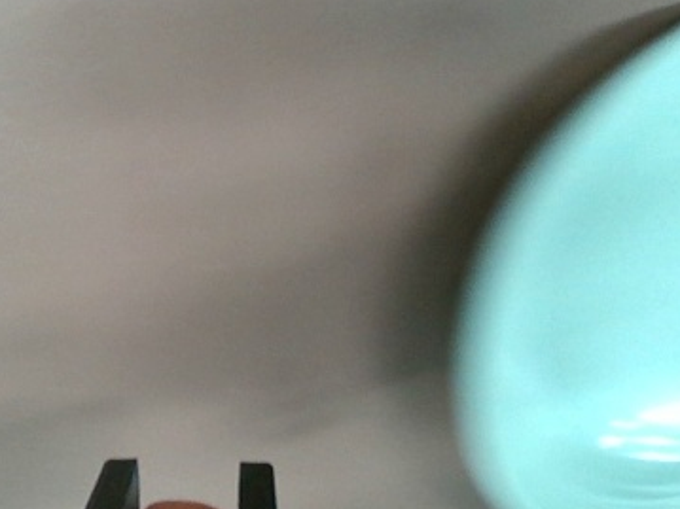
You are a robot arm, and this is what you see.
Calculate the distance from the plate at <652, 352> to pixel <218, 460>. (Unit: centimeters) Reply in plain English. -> Looks like 14.4 centimetres.
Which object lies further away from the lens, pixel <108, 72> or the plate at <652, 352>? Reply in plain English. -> It's the plate at <652, 352>.
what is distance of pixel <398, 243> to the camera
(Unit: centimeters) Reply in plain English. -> Roughly 21.6 centimetres.
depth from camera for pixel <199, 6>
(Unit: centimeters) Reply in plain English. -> About 17.8 centimetres.
